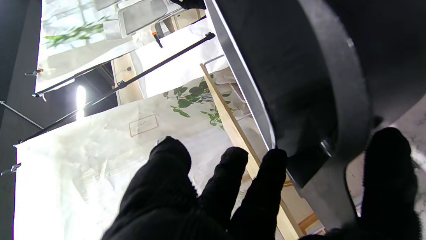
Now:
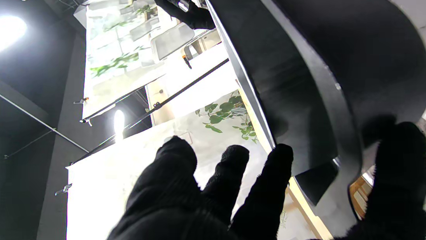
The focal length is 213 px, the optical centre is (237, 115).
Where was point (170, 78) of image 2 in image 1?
[138, 56]
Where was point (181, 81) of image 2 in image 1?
[150, 60]
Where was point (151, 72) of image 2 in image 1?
[118, 47]
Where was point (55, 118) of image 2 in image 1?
[3, 89]
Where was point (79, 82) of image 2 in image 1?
[33, 50]
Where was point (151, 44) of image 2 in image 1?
[118, 16]
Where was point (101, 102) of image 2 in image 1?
[57, 76]
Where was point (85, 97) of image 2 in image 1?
[38, 69]
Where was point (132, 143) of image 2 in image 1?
[93, 122]
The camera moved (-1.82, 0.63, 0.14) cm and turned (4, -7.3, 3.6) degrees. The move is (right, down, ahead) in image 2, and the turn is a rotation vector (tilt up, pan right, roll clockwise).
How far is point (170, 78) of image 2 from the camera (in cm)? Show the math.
In image 1: (138, 56)
Lens distortion: small
Corrected for the turn = (138, 56) rotated by (-4, 7.3, -3.6) degrees = (168, 79)
Shift in x = 168 - 170 = -2 px, too small to triangulate
Depth by eye ≈ 306.5 cm
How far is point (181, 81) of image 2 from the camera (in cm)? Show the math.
In image 1: (150, 60)
Lens distortion: small
Corrected for the turn = (150, 60) rotated by (-4, 7.3, -3.6) degrees = (179, 82)
Shift in x = 179 - 181 = -2 px, too small to triangulate
Depth by eye ≈ 293.1 cm
